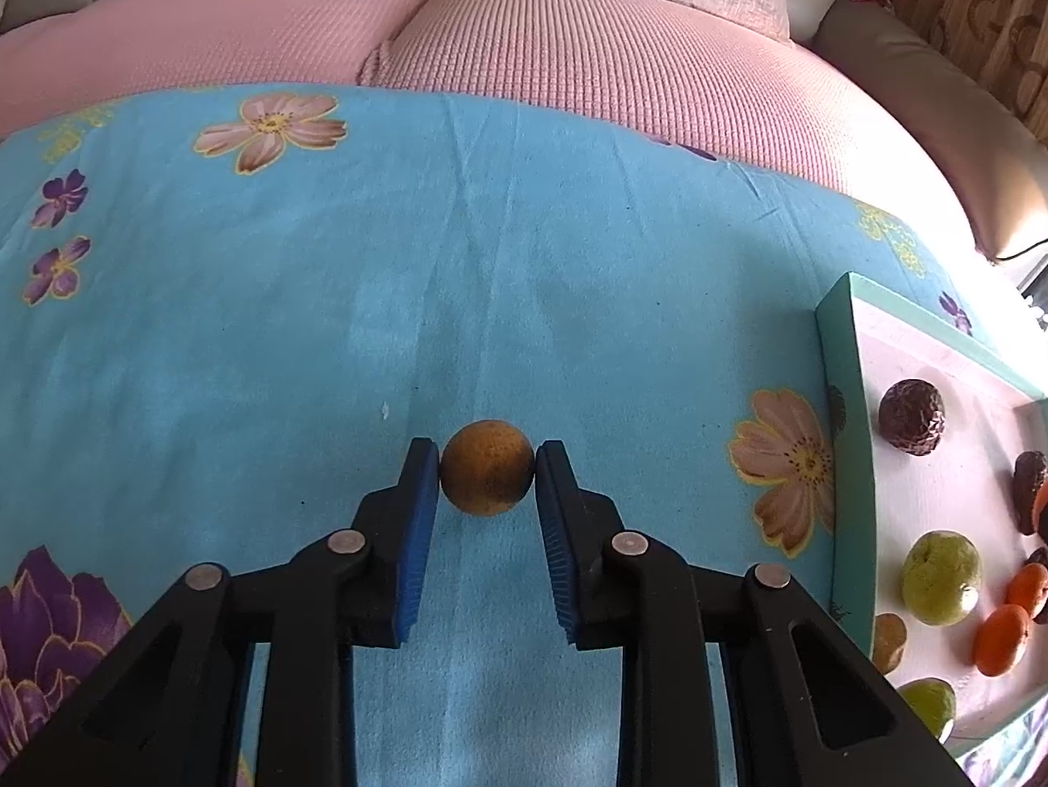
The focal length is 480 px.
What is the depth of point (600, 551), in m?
0.075
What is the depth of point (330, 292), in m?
0.175
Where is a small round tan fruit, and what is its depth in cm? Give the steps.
Location: (488, 457)
Endpoints: (486, 420), (486, 516)
Apparent size = 516 − 420 = 96 px
True size ≈ 2.6 cm
Depth = focal length × true size ÷ apparent size = 480 × 2.6 ÷ 96 = 13.0 cm
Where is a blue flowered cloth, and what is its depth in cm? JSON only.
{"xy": [187, 321], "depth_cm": 15.9}
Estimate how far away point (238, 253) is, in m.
0.181
